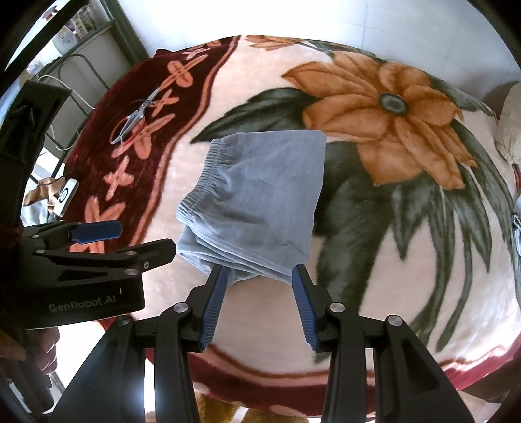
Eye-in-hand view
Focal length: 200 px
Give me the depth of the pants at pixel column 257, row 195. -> 24.1 cm
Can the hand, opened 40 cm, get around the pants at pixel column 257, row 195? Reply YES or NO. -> YES
